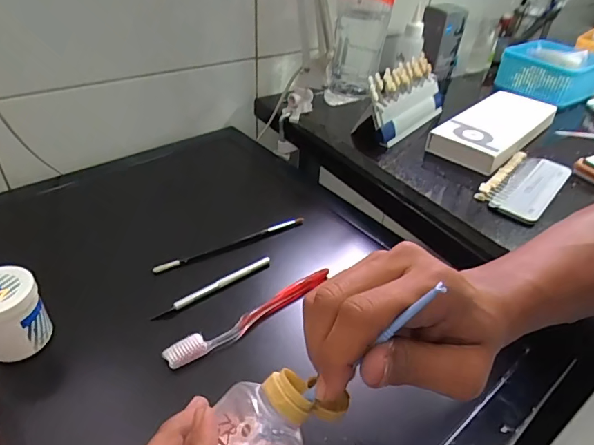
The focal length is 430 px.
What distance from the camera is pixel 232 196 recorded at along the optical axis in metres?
0.623

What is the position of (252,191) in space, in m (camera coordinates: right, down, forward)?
(-0.065, -0.045, 0.634)

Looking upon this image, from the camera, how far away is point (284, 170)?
2.143 feet

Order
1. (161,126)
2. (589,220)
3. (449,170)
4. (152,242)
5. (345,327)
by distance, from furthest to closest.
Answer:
(161,126)
(152,242)
(449,170)
(589,220)
(345,327)

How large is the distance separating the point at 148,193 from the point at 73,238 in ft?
0.394

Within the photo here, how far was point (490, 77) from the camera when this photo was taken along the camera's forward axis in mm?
920

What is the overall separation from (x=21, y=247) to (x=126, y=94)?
0.267m

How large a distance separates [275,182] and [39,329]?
360 millimetres

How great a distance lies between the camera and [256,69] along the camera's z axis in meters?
0.708

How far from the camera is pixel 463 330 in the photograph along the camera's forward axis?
22.6 centimetres

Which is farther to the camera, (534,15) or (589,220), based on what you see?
(534,15)

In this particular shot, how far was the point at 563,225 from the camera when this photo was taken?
1.161 feet

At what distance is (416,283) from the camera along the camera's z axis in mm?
218

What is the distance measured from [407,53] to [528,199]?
0.399 meters

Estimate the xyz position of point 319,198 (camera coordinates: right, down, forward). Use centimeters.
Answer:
(3.1, -3.3, 59.8)

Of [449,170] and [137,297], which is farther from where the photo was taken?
[137,297]

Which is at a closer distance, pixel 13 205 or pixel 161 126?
pixel 13 205

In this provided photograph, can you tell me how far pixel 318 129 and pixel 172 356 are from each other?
371 millimetres

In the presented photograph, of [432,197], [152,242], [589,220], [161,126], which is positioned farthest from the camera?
[161,126]

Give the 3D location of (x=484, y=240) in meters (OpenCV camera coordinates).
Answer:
(0.191, 0.019, 0.440)

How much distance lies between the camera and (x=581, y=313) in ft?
1.053

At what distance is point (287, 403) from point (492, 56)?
0.874 metres

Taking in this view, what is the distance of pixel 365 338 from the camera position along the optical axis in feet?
0.678
